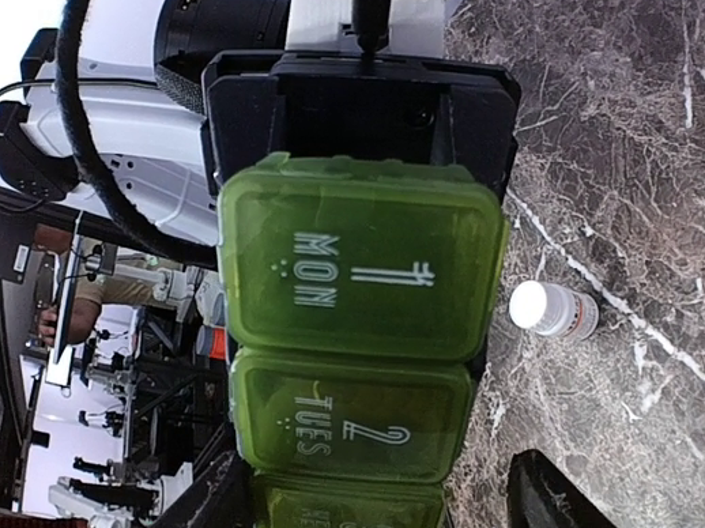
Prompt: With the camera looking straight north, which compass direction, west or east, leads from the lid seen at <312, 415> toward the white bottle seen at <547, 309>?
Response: East.

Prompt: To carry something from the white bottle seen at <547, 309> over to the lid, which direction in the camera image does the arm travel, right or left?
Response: Left.

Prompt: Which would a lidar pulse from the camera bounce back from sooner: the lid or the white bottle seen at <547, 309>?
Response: The lid.

